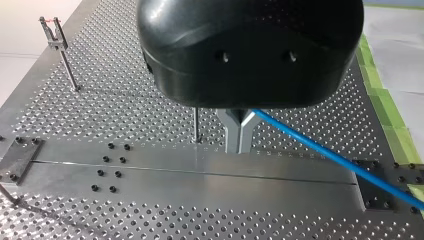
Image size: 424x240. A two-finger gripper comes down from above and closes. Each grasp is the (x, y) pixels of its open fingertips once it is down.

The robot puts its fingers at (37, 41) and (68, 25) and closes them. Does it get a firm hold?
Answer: Yes

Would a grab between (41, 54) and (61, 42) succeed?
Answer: No

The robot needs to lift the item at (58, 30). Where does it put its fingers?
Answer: [[43, 38], [63, 27]]

